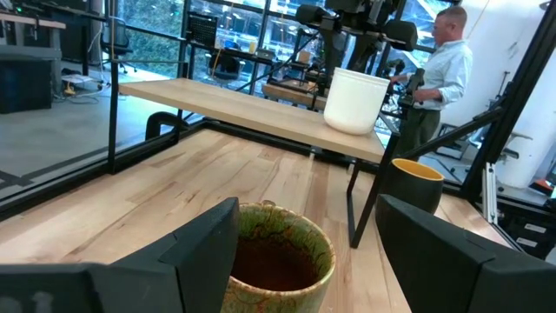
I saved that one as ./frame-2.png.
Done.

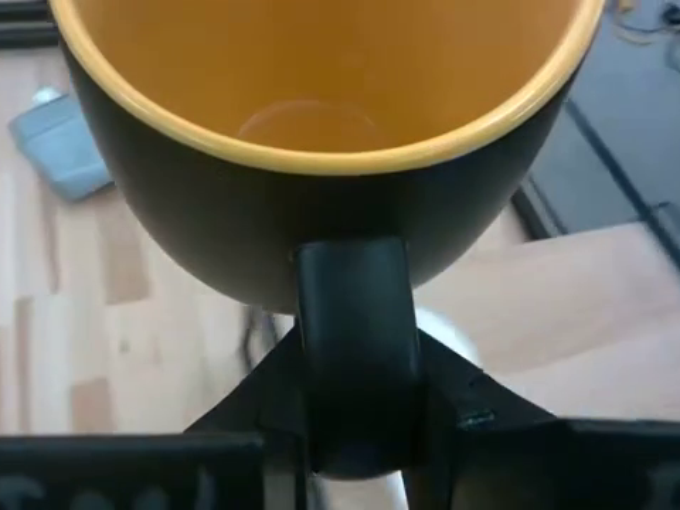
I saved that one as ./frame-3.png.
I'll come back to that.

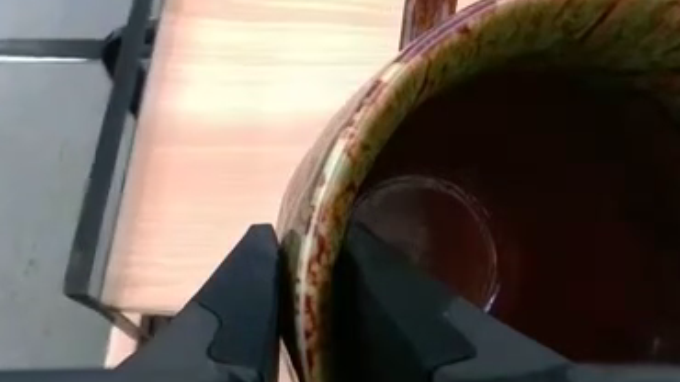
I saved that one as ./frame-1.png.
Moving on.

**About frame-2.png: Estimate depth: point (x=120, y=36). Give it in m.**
3.59 m.

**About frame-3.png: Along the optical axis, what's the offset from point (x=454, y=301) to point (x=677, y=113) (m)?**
2.07 m.

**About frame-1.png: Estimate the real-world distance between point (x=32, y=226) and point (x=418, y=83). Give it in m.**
1.39 m.

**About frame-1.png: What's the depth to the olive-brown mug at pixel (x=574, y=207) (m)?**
0.15 m.

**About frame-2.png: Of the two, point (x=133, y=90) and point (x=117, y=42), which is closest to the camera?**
Point (x=133, y=90).

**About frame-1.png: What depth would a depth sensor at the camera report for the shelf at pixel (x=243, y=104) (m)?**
0.29 m.

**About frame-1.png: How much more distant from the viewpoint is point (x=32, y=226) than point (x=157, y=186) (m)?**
1.01 m.

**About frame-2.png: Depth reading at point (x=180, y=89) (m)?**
0.48 m.

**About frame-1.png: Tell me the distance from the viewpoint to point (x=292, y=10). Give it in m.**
0.32 m.

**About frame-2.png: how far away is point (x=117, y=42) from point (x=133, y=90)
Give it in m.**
3.97 m.

